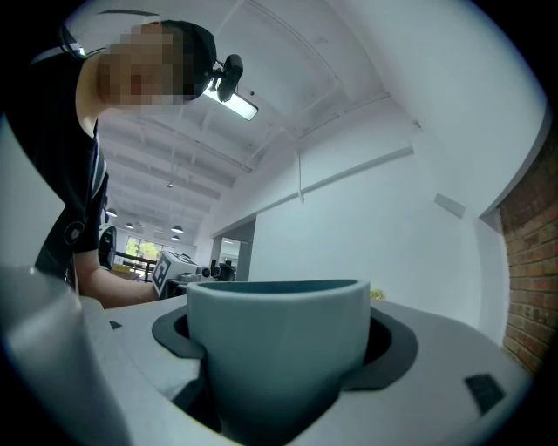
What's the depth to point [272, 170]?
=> 6.7 feet
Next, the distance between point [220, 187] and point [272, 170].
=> 6.6 feet
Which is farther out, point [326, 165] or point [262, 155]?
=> Point [262, 155]
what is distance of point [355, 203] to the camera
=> 3.4 feet
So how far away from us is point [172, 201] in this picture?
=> 11.1 feet
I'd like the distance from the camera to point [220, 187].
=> 10.9 feet
